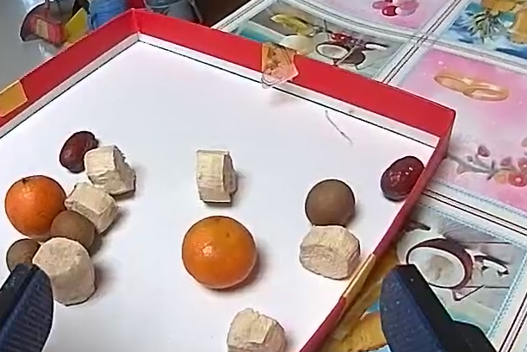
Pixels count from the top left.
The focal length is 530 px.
- Please work out how wide the orange at (220, 248) is. I need it in meters.
- 0.032 meters
- From this vantage point, how far off is the orange at (220, 248)? I need it in meters.
- 0.221 meters
- What is the depth value of the brown round fruit at (330, 205)? I need it in meters.
- 0.244 meters
